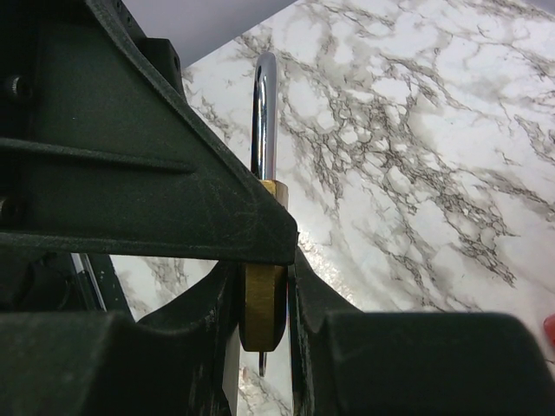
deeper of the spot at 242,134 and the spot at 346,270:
spot at 242,134
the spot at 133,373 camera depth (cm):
4.3
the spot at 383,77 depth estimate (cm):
49.0
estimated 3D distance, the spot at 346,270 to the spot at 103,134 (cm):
33.5
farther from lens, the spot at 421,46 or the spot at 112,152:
spot at 421,46
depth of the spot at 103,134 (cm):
8.8
